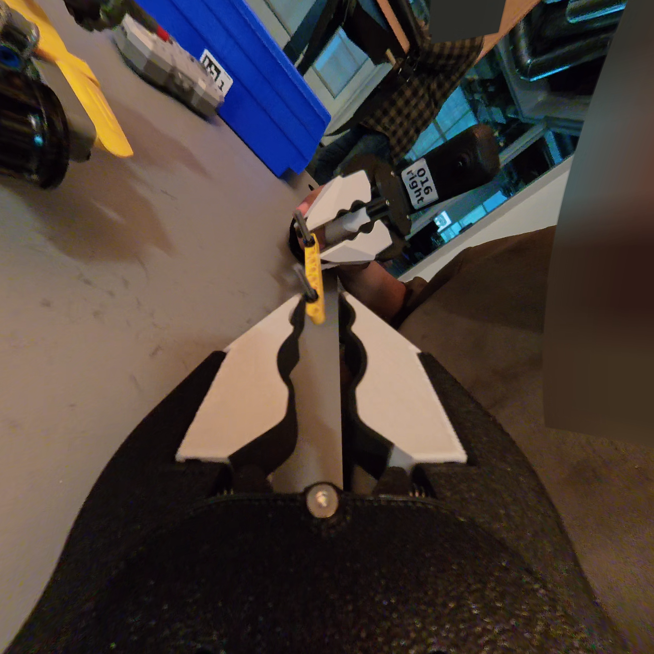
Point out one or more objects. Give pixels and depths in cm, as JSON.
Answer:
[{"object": "grey block", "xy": [170, 67], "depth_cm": 27.3}, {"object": "grey table", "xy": [106, 318], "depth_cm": 13.1}, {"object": "blue bin", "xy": [254, 88], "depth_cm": 35.3}, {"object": "yellow holed beam", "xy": [313, 279], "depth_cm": 15.7}]

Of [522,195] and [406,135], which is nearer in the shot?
[406,135]

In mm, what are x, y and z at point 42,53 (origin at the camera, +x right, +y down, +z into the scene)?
(-94, -91, 91)

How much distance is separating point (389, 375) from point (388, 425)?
0.061 feet

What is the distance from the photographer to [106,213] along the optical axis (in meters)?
0.162

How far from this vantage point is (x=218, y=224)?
243mm

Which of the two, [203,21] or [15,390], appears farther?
[203,21]

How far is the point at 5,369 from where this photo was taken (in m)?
0.097

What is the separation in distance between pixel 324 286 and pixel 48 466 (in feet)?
0.933

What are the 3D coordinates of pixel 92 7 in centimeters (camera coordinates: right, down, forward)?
(-10.2, -13.8, 11.9)

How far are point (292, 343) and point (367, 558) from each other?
0.226 feet

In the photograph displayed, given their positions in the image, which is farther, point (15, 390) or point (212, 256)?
point (212, 256)

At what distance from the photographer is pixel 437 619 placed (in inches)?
1.54

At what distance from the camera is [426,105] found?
1.463m

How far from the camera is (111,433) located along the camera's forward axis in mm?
110

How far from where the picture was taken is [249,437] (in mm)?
67

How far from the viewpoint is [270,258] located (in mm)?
281
